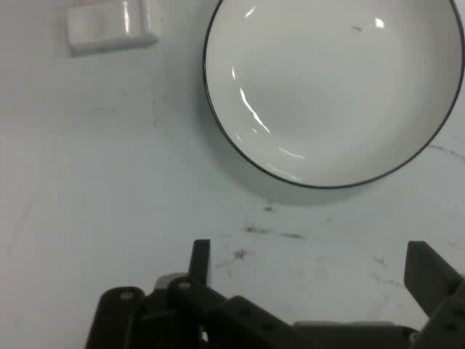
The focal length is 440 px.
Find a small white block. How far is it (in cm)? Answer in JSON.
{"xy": [121, 23], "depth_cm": 34.8}
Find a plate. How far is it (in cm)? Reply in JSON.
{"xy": [330, 91], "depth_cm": 33.6}
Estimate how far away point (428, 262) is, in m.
0.151
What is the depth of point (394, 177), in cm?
33.4
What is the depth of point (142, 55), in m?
0.356
